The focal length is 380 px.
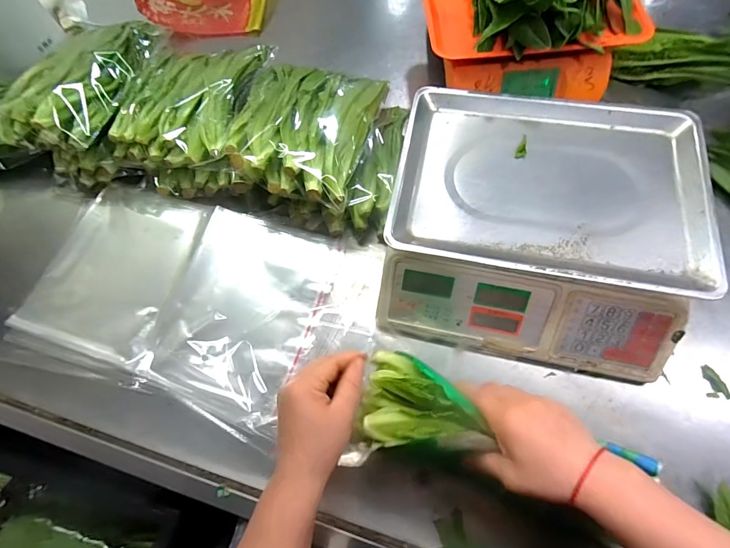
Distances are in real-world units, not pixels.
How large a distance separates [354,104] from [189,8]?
19.12 inches

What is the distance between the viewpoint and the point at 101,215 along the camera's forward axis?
1.776 ft

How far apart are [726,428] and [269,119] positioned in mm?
654

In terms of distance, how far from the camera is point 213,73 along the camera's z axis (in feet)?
1.721

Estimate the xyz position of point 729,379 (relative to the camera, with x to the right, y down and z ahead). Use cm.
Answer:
(43.0, 12.4, 44.3)

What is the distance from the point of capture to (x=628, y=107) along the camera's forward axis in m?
0.472

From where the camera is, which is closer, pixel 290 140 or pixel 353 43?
pixel 290 140

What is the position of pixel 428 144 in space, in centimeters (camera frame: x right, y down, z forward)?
(7.9, -16.0, 46.8)

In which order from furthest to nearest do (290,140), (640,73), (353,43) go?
(353,43) > (640,73) > (290,140)

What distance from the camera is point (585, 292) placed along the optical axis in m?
0.410

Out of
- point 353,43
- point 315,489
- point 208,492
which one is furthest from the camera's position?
point 353,43

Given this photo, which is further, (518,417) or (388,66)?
(388,66)

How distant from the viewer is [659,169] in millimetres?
438

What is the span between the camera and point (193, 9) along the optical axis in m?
0.732

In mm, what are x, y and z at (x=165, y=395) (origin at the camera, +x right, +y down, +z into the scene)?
(-243, 147, 457)

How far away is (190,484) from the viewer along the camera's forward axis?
405 mm

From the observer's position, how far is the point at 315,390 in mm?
323

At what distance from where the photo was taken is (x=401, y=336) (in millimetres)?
477

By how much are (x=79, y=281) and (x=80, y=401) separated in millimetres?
158

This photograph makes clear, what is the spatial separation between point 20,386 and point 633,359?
0.749m

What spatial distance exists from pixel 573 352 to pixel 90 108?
0.697 m

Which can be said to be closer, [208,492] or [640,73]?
[208,492]

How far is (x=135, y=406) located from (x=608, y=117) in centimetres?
68.9
